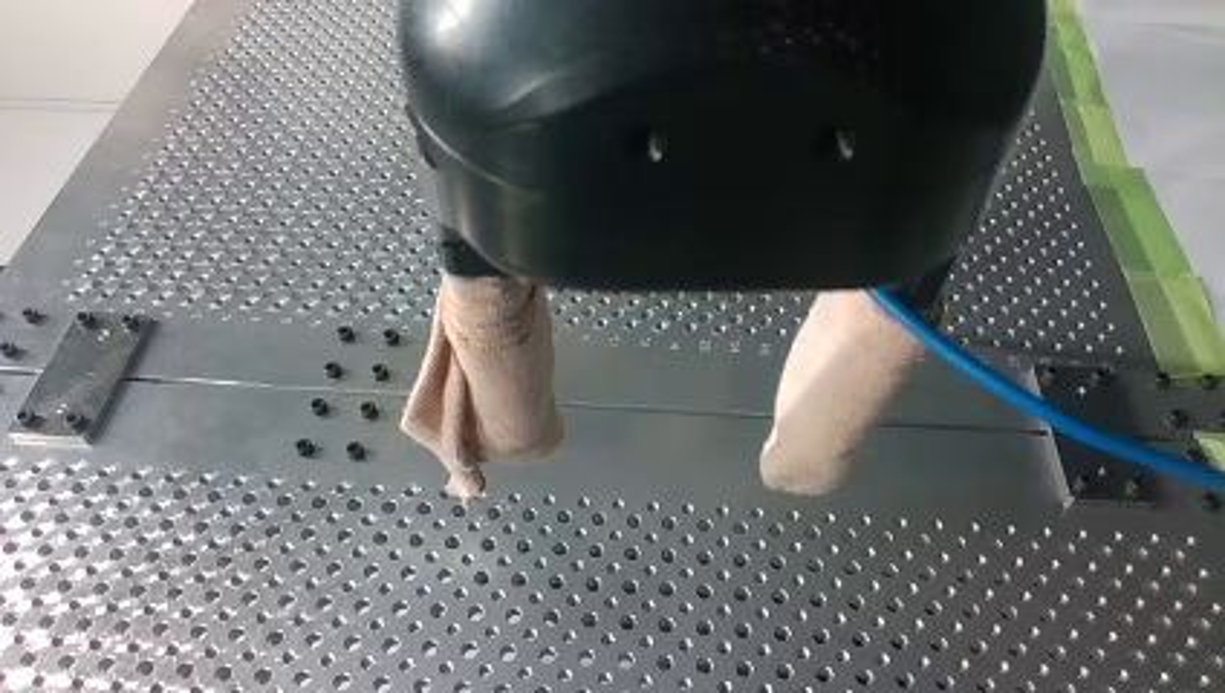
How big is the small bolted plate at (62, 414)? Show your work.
Real span ≈ 9.5 cm
Edge pixels: (46, 442), (119, 318)
Span in pixels = √((119 − 46)² + (442 − 318)²) = 144 px
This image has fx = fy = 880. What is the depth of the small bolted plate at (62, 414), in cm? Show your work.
Distance from the camera = focal length × real span ÷ span in pixels = 880 × 9.5 ÷ 144 = 58.1 cm
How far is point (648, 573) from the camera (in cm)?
48.0
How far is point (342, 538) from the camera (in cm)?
49.1
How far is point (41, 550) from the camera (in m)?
0.484
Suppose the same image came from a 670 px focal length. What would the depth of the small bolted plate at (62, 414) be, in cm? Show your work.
Distance from the camera = focal length × real span ÷ span in pixels = 670 × 9.5 ÷ 144 = 44.2 cm
